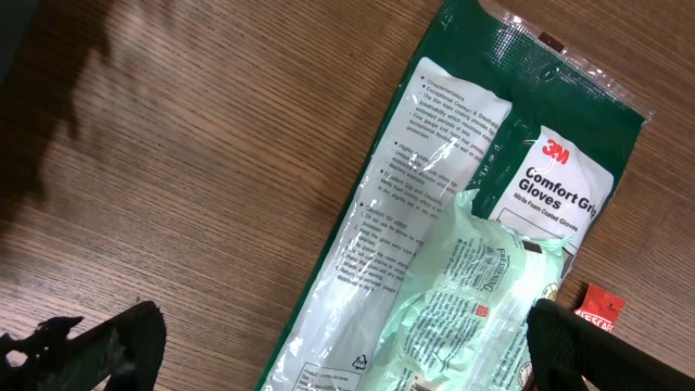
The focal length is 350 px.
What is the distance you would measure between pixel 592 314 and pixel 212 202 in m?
0.222

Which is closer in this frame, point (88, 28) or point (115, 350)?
point (115, 350)

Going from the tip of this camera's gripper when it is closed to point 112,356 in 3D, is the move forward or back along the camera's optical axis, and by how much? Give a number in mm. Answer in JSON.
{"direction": "back", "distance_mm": 26}

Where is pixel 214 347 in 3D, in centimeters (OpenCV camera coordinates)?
(-6.9, 7.8, 18.0)

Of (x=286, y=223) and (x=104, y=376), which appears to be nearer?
(x=104, y=376)

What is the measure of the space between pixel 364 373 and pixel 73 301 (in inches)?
5.91

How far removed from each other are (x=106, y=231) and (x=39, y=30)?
0.312 ft

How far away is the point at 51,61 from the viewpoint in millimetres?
159

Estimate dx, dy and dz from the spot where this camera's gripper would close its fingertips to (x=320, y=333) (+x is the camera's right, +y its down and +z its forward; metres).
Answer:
(-0.014, 0.038, 0.089)

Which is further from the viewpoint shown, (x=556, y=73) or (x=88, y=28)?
(x=556, y=73)

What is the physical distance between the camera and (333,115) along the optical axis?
178mm

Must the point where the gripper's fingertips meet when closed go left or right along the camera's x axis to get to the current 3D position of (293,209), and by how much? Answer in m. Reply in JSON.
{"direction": "left", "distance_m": 0.027}

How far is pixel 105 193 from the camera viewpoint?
16.7cm

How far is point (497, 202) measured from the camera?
0.599 ft

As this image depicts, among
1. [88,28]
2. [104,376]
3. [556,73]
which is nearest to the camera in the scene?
[104,376]

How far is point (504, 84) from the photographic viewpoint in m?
0.184

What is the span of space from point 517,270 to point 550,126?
86mm

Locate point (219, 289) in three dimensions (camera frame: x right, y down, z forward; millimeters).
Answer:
(-65, 47, 178)

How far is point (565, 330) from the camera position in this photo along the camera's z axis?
7.5 centimetres

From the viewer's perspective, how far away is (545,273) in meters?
0.157

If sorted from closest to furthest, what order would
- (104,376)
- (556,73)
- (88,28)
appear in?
(104,376), (88,28), (556,73)

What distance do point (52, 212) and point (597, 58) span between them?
0.962ft

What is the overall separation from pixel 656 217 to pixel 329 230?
0.644 feet

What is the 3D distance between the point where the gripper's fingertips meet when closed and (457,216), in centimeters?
7.9

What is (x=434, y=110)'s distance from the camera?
17.9 centimetres

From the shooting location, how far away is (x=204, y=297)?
17.8 cm

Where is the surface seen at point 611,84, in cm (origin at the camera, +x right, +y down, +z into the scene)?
(14.8, -6.3, 19.6)
